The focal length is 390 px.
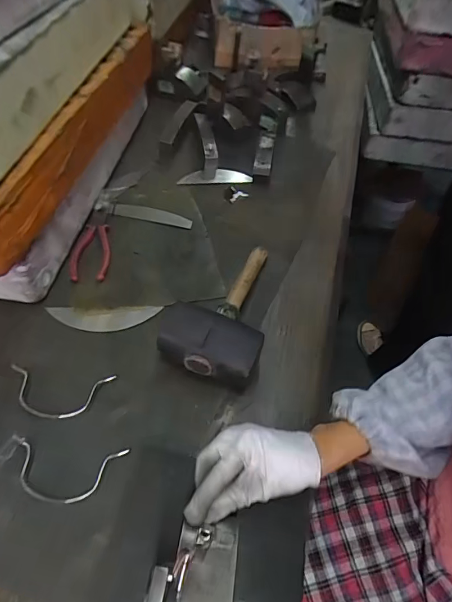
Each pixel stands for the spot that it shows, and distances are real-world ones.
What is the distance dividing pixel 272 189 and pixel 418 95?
24.51 inches

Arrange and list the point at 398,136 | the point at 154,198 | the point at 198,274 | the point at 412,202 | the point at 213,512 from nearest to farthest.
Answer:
the point at 213,512, the point at 198,274, the point at 154,198, the point at 398,136, the point at 412,202

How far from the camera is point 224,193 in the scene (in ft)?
2.23

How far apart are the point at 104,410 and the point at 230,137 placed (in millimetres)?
553

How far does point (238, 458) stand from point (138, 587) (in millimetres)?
141

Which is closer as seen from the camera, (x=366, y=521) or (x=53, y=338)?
(x=366, y=521)

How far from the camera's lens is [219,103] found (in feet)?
2.37

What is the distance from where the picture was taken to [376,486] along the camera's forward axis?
433 millimetres

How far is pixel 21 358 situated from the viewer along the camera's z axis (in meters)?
0.48

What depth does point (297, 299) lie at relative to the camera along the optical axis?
549 millimetres

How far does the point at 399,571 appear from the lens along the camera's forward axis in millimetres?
388

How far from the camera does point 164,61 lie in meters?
0.81

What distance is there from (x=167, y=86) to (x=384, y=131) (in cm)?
62.7

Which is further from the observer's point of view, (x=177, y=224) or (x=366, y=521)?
(x=177, y=224)

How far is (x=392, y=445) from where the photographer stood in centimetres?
37.6

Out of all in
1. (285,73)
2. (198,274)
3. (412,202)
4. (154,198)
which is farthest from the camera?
(412,202)

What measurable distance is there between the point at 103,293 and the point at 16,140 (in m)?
0.21

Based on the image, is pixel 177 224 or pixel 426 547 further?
pixel 177 224

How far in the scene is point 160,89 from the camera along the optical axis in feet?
2.73

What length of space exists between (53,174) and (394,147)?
98.8cm

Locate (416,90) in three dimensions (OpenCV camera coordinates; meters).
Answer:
(0.493, -0.544, 1.004)

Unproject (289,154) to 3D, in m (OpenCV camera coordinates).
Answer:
(0.117, -0.272, 0.718)

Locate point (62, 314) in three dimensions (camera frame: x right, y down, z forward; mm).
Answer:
(-216, 17, 513)
